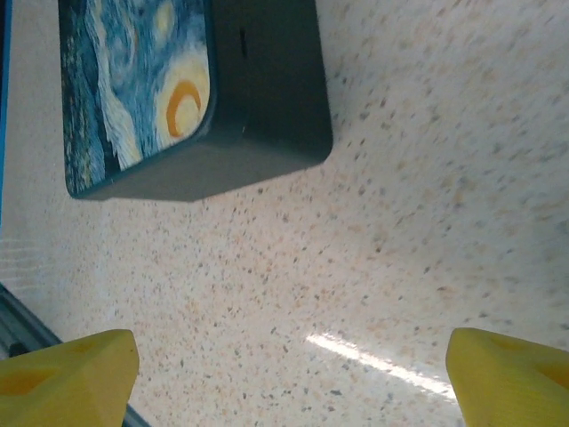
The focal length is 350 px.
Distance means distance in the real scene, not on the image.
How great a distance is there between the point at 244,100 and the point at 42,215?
1.394ft

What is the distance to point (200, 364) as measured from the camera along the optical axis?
230 millimetres

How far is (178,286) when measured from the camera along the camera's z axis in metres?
0.246

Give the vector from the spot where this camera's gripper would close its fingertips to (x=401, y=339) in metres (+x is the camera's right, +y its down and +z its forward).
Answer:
(0.048, 0.017, 0.054)

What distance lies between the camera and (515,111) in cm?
12.2

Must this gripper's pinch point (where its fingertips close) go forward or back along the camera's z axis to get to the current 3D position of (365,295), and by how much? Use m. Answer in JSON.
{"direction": "forward", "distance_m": 0.064}

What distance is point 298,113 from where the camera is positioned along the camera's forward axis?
0.486 feet

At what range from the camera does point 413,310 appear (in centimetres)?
14.3

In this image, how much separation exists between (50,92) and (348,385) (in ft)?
1.542

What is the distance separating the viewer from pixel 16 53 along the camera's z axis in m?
0.512

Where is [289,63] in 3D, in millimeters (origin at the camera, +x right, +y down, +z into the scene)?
(2, -65, 147)

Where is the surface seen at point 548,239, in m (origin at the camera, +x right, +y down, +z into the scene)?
(0.088, 0.008, 0.116)

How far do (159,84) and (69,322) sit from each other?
1.124 feet

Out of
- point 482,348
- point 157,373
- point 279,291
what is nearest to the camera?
point 482,348

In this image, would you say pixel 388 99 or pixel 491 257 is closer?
pixel 491 257

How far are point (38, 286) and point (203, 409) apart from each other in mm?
334

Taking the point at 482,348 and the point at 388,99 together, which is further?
the point at 388,99

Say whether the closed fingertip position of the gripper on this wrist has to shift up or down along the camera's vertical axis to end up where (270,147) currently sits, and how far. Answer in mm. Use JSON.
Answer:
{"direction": "up", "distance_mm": 62}

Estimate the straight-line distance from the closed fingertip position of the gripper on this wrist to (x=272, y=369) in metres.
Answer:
0.110

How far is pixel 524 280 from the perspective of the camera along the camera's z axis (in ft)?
0.393

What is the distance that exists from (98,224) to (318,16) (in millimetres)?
272

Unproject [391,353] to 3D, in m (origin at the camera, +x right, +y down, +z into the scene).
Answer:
(0.045, 0.059, 0.149)

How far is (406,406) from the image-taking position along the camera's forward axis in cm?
14.4

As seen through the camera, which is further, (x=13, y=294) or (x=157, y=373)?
(x=13, y=294)

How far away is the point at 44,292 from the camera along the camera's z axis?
1.382 feet

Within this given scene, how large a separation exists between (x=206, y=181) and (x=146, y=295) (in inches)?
5.64

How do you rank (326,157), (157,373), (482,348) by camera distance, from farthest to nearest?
1. (157,373)
2. (326,157)
3. (482,348)
